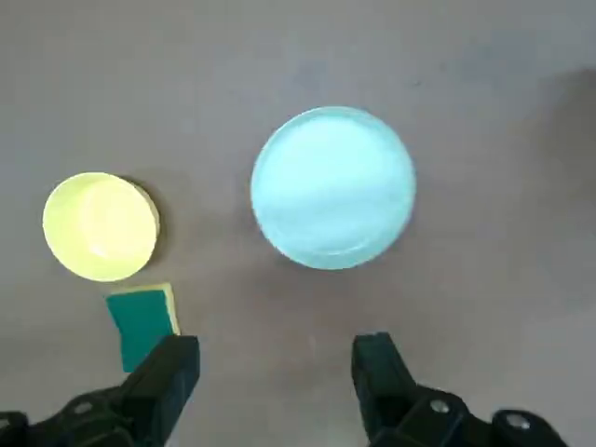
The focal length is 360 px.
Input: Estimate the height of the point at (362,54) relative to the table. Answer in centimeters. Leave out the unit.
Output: 0.0
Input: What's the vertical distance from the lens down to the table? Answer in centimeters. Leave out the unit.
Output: 42.5
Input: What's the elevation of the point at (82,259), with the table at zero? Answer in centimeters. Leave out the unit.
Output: 2.6
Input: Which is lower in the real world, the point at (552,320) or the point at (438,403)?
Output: point at (552,320)
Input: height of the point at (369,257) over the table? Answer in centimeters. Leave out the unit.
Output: 1.6
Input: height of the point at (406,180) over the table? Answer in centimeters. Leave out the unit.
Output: 1.6
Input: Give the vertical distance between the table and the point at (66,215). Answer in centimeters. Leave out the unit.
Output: 1.9
